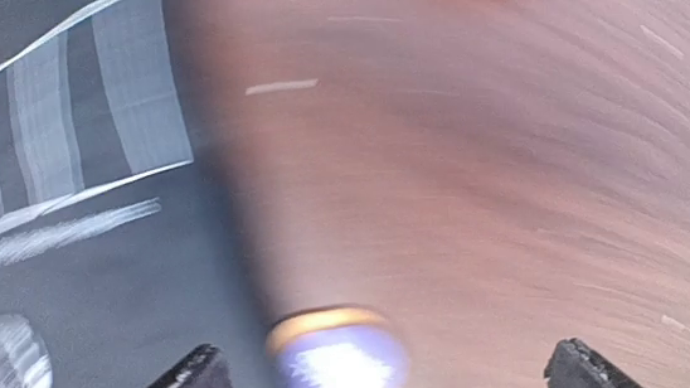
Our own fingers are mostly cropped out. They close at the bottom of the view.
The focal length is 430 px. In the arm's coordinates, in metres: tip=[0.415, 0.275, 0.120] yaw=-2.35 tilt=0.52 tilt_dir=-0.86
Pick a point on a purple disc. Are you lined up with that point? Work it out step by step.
Purple disc: pixel (353, 365)
Where the gripper would land: (377, 282)
Error right in the picture: about -0.014 m
Error up in the picture: about -0.044 m
Picture right, in the arm's axes = (cos(yaw), sin(yaw)) = (cos(-2.35), sin(-2.35)) = (-0.703, -0.711)
Picture up, in the arm's axes = (-sin(yaw), cos(yaw)) = (0.711, -0.703)
Move = error right * picture right + error up * picture up = -0.014 * (-0.703, -0.711) + (-0.044) * (0.711, -0.703) = (-0.021, 0.041) m
Target = tip + move = (0.415, 0.275) + (-0.021, 0.041) = (0.394, 0.316) m
Length of the move = sqrt((-0.021)^2 + 0.041^2) = 0.046 m
Lined up (within 0.02 m)? 0.046 >= 0.02, so no
